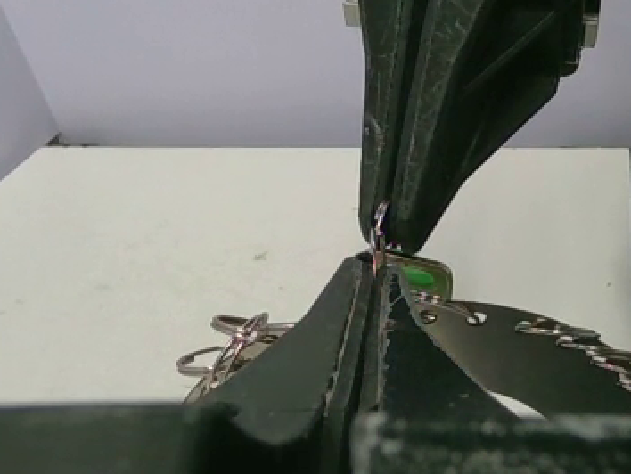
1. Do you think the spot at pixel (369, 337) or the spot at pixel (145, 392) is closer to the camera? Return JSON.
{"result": "spot at pixel (369, 337)"}
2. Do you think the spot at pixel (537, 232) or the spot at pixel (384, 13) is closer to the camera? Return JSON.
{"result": "spot at pixel (384, 13)"}
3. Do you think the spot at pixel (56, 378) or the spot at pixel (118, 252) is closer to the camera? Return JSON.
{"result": "spot at pixel (56, 378)"}
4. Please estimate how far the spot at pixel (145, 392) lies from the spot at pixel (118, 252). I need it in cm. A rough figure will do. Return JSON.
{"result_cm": 19}
